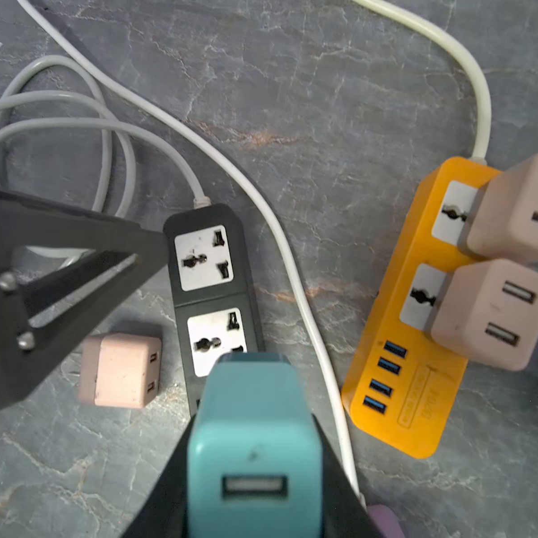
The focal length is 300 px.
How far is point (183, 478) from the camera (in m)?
0.070
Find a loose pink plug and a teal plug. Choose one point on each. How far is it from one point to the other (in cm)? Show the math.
Loose pink plug: at (121, 370), depth ≈ 19.6 cm
Teal plug: at (253, 443), depth ≈ 5.7 cm
Offset in the image plane ≈ 9.1 cm
Depth offset = 19.6 − 5.7 = 13.9 cm
Total distance = √(offset in the image plane² + depth offset²) = √(9.1² + 13.9²) = 16.6 cm
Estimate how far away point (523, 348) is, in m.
0.123
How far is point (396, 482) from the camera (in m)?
0.191
